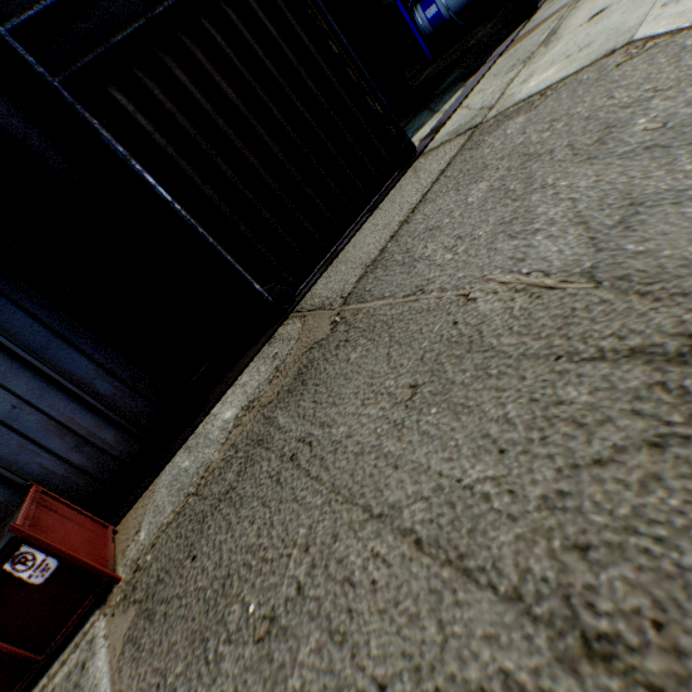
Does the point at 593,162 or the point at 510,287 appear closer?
the point at 510,287

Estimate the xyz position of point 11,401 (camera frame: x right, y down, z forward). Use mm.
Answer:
(-4332, 722, 4981)

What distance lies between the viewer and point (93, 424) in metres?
5.49

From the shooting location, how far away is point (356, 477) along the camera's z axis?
2.98 metres

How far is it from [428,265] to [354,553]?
3.19m

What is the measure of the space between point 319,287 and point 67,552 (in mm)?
4794

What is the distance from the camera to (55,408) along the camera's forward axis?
5.24m

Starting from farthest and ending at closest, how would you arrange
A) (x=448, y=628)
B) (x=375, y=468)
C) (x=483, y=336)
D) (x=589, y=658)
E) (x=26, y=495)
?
(x=26, y=495) → (x=483, y=336) → (x=375, y=468) → (x=448, y=628) → (x=589, y=658)

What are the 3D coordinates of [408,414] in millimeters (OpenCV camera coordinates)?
(469, 521, 3089)

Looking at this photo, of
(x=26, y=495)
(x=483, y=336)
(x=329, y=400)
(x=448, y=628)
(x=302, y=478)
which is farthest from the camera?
(x=26, y=495)

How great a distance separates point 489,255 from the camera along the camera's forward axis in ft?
12.8

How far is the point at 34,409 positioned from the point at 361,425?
4611 mm

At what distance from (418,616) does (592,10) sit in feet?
32.1

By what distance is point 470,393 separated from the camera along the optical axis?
282cm

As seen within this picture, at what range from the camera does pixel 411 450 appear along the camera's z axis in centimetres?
280

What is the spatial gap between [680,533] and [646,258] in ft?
6.97

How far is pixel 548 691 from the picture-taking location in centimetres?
152

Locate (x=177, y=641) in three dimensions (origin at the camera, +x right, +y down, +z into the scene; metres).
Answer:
(-1.29, 2.26, 3.00)

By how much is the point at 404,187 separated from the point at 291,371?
14.5ft

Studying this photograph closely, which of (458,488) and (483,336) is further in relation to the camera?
(483,336)

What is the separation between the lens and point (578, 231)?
3.51 meters

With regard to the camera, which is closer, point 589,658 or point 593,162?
point 589,658

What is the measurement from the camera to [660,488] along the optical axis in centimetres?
175
